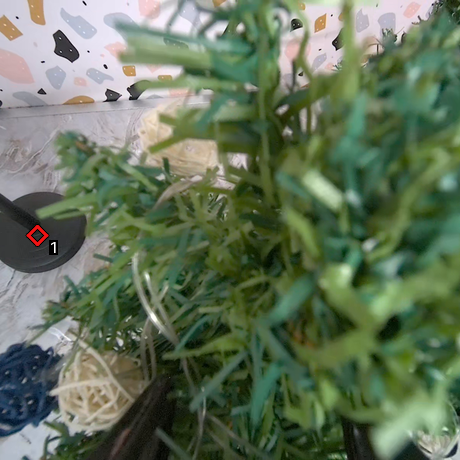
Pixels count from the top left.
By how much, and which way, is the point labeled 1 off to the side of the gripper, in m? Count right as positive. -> -0.305
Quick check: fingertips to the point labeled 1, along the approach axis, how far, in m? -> 0.258
